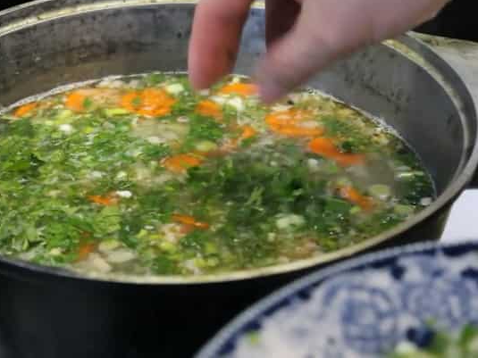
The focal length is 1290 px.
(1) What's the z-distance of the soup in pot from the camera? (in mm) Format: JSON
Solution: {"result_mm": 667}
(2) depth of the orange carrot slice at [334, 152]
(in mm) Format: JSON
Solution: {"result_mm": 696}
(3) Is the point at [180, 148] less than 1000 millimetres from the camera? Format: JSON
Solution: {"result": true}
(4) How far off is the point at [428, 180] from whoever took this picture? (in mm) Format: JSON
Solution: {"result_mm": 678}
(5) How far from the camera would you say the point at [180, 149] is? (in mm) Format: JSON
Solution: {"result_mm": 696}
